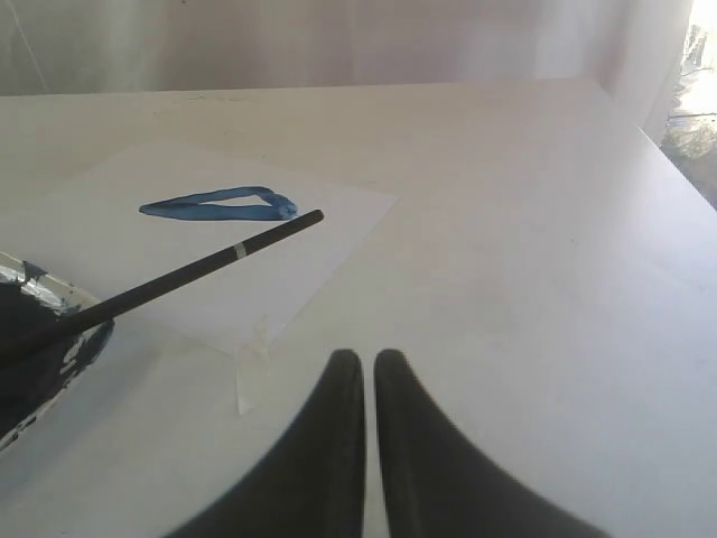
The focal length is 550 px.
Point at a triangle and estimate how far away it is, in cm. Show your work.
Position in the image: (219, 205)
Endpoints: (145, 203), (295, 203)
Size in pixels = 295 − 145 = 150 px
Actual size ≈ 13.4 cm
Distance from the camera = focal length × actual size / size in pixels = 550 × 13.4 / 150 = 49.1 cm
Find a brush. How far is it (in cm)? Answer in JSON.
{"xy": [192, 269], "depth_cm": 33.3}
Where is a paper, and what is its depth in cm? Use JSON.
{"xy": [314, 246], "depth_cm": 43.0}
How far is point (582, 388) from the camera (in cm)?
30.9
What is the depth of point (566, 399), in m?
0.303
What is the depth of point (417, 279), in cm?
39.2
